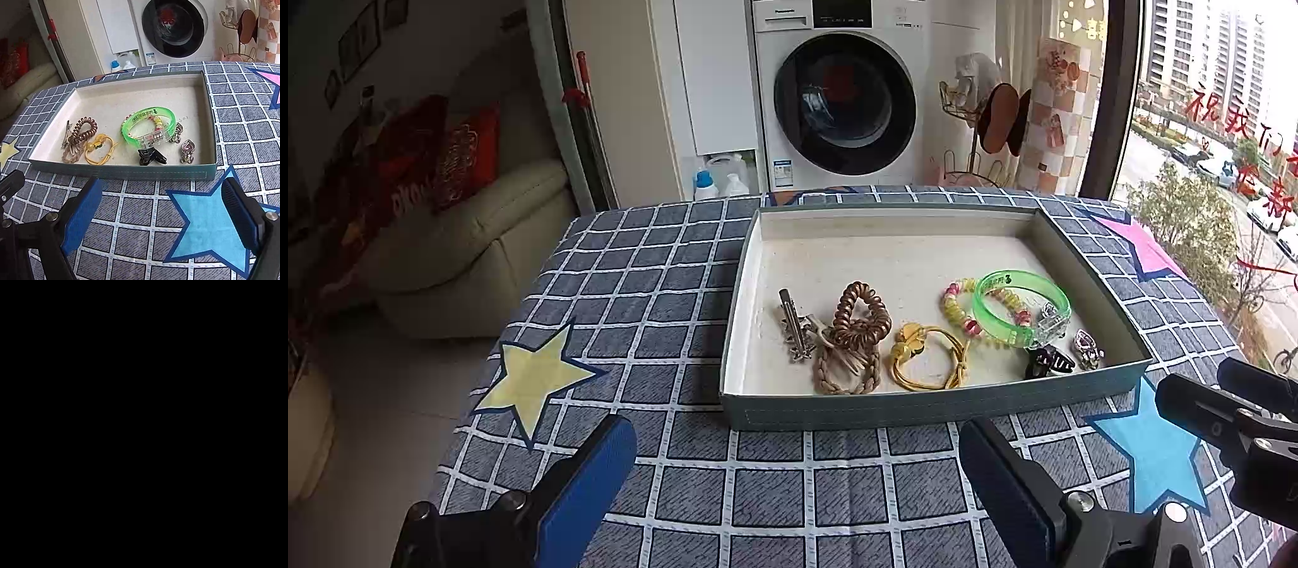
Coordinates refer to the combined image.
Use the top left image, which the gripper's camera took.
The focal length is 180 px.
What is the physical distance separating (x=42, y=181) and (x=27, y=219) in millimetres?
73

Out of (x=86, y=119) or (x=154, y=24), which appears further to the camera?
(x=154, y=24)

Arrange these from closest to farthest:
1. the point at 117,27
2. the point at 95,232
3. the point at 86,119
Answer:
the point at 95,232 → the point at 86,119 → the point at 117,27

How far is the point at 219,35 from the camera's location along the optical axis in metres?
1.083

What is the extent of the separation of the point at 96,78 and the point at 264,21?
0.890 meters

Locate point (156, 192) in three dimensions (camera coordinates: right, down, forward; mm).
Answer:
(19, 63, 206)

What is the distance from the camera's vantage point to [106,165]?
0.205 m

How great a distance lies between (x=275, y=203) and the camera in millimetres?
148

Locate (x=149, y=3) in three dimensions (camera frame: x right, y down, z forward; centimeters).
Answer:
(3.8, -94.7, 96.9)

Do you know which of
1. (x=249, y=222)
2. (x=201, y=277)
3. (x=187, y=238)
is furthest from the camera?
(x=187, y=238)

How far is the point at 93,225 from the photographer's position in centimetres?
19.5

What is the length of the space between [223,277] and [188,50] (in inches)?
49.29

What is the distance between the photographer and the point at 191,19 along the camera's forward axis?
0.904 metres

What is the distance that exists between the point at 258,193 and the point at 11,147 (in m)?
0.509

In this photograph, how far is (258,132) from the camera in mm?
217

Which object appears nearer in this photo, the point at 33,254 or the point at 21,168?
the point at 33,254

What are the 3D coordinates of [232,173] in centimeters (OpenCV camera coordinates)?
(11.1, 4.2, 19.2)

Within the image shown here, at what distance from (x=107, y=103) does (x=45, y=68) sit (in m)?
1.117

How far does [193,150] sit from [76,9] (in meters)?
1.147

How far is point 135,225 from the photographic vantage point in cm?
18.4

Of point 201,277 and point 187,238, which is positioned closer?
point 201,277

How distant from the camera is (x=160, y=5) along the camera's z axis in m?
0.937

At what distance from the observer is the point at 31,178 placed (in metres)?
0.276
